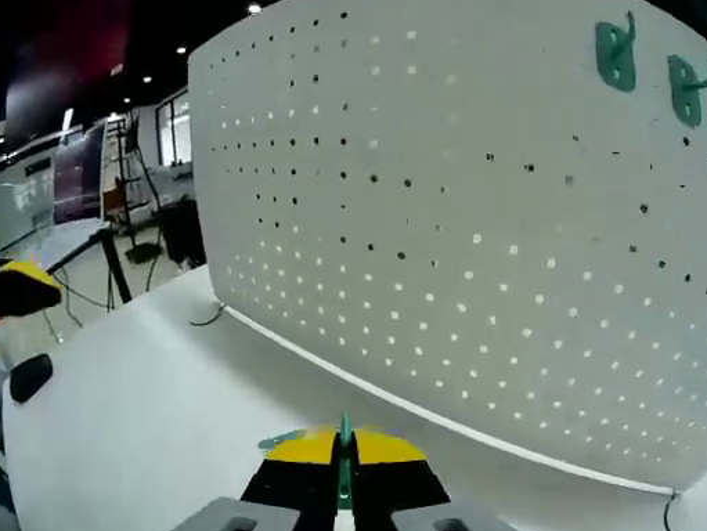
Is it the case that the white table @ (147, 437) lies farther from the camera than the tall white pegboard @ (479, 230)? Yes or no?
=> Yes
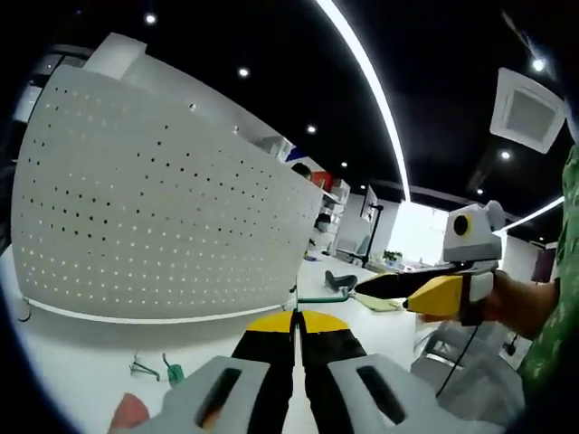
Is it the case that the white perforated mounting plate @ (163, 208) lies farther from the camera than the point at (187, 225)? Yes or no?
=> No
